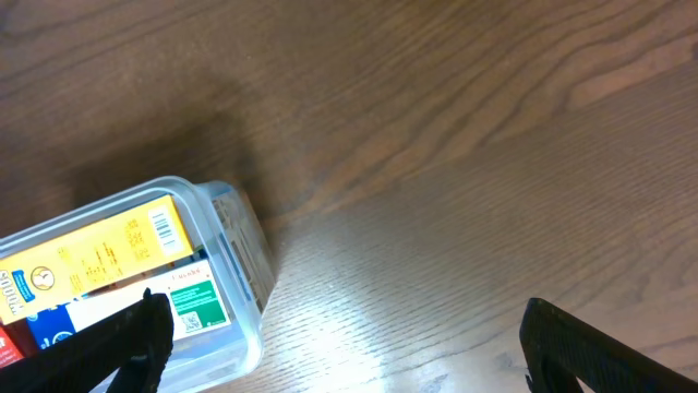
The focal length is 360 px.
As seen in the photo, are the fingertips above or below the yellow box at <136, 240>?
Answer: below
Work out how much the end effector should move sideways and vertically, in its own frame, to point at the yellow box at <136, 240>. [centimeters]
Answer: left 13.1 cm, down 4.6 cm
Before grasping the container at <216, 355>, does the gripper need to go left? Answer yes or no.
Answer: yes
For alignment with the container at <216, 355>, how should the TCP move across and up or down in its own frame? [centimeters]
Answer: left 9.5 cm, down 14.3 cm
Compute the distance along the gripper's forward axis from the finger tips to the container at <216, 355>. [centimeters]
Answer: 11.3 cm
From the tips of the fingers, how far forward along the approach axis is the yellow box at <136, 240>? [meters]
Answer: 0.114 m
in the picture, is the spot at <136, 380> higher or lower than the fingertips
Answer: lower
